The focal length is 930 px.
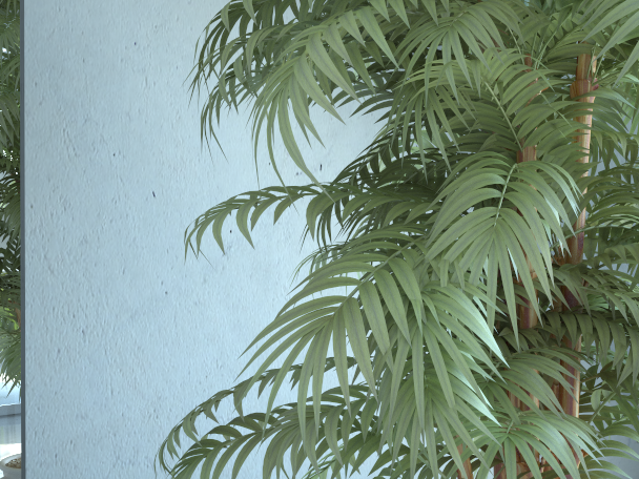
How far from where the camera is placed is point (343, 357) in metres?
0.87

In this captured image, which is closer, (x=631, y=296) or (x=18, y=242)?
(x=631, y=296)

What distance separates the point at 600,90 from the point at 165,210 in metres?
1.15

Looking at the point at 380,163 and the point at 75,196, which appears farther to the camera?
the point at 75,196

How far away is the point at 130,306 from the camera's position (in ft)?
6.81

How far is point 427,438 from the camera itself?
2.87 ft

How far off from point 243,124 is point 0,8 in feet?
1.98

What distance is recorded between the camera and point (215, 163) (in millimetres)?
2190

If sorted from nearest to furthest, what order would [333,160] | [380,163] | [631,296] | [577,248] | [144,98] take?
[631,296] < [577,248] < [380,163] < [144,98] < [333,160]

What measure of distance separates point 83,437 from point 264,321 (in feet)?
1.64

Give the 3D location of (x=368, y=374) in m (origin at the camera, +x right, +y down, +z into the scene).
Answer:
(0.05, 0.13, 0.87)

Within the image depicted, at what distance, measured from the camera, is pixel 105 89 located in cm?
204

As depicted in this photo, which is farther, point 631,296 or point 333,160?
point 333,160

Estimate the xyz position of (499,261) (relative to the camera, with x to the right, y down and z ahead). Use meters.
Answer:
(0.19, 0.02, 0.96)

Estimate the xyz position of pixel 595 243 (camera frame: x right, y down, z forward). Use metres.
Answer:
(0.37, 0.00, 1.26)

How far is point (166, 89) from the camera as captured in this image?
6.96ft

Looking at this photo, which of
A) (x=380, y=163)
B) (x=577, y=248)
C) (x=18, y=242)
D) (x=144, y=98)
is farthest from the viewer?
(x=144, y=98)

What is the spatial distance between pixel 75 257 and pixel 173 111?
0.40 meters

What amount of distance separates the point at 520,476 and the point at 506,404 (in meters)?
0.24

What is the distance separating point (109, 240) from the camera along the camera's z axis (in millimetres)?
2047

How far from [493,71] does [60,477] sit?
1390 mm

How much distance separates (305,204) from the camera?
7.64ft

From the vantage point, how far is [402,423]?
89 centimetres
